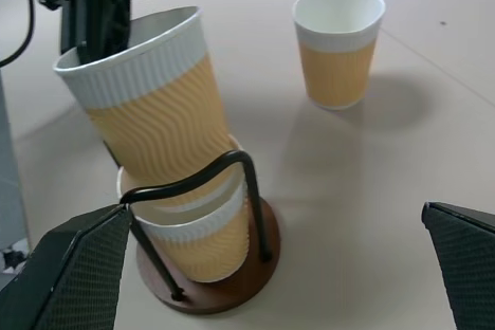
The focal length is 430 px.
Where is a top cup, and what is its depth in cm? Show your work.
Position in the image: (337, 19)
Edges: (298, 36), (373, 54)
Size in pixels = √((373 - 298)² + (54 - 36)²) = 77 px
Real size ≈ 6.2 cm
Depth = focal length · real size / size in pixels = 430 · 6.2 / 77 = 34.6 cm
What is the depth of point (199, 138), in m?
0.194
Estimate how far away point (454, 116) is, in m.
0.360
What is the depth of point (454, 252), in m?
0.091
